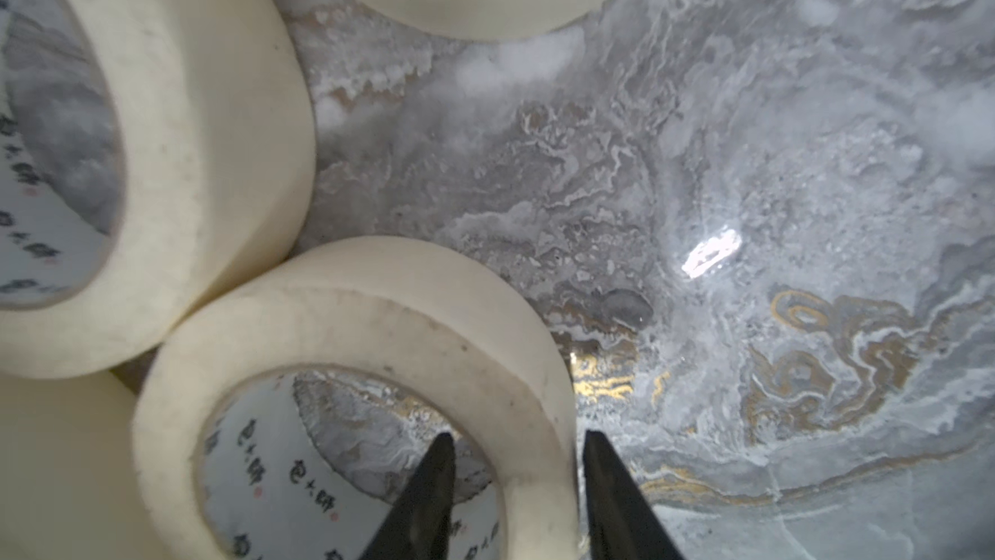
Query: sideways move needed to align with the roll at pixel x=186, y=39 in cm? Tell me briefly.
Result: Roughly 6.5 cm left.
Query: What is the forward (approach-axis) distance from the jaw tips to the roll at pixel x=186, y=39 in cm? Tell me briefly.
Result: 1.6 cm from the fingertips.
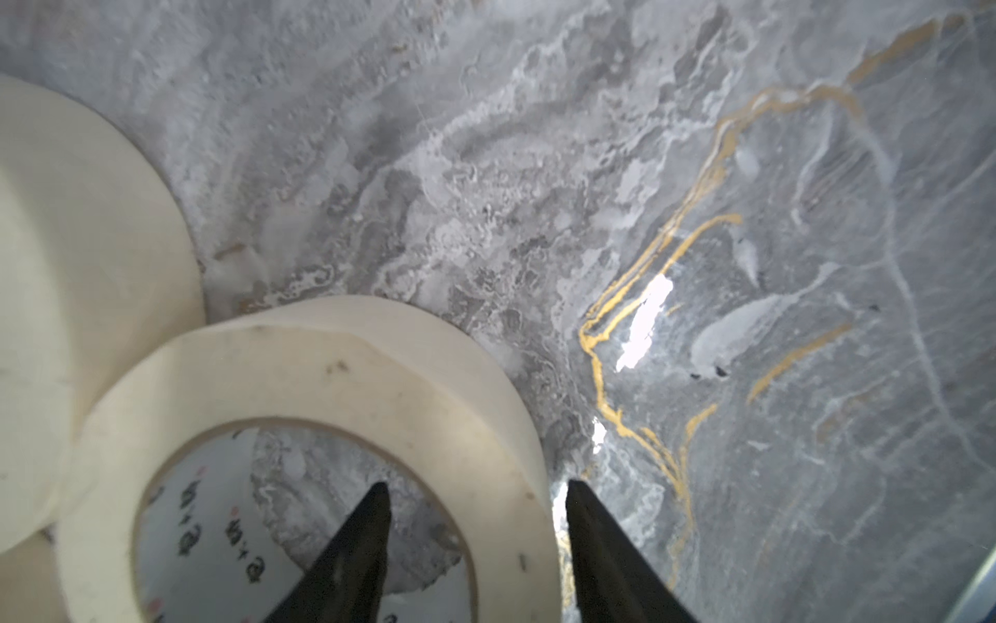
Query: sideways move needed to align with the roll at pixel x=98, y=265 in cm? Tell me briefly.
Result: Roughly 9.0 cm left.
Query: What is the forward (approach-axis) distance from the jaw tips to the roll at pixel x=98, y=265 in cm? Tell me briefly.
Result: 1.3 cm from the fingertips.
